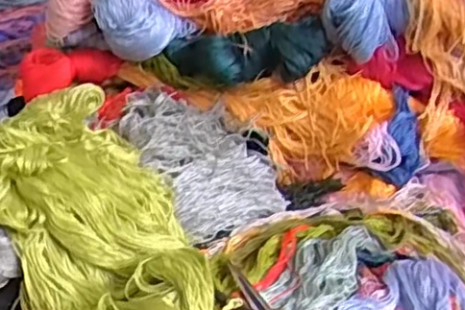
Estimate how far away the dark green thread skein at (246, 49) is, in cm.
80.0
